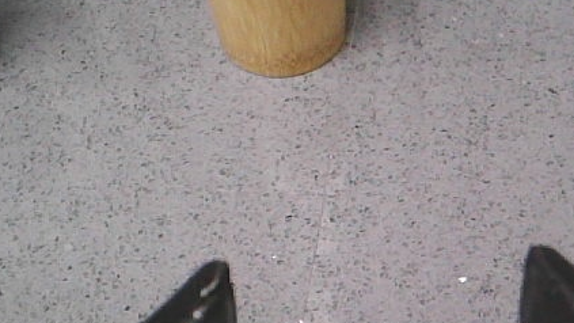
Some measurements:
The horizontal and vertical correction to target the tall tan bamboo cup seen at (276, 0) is 55 millimetres left and 8 millimetres up.
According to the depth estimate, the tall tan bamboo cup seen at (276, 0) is 347 millimetres from the camera.
